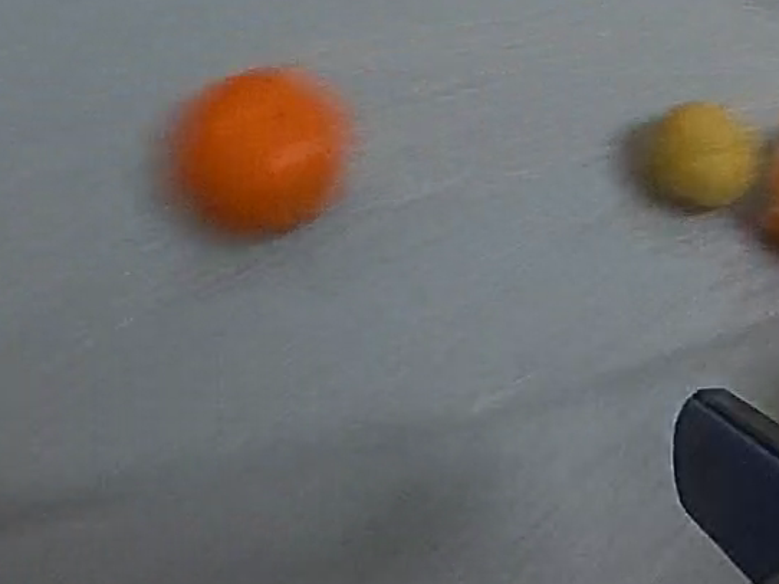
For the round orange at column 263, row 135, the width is 3.8 cm.
